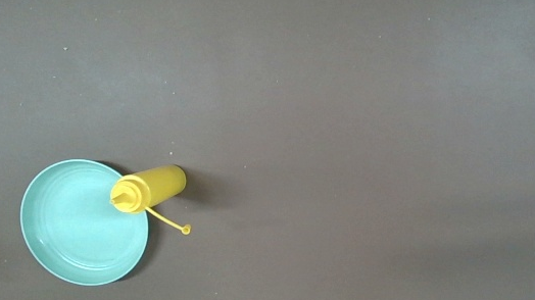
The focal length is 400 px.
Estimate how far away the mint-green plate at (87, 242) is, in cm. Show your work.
Actual size ≈ 19.8 cm
Opposite edges: (46, 169), (118, 278)
Size in pixels = √((118 - 46)² + (278 - 169)²) = 131 px
Depth = focal length × actual size / size in pixels = 400 × 19.8 / 131 = 60.5 cm
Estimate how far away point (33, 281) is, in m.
0.645
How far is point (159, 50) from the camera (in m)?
0.580
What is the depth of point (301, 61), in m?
0.576
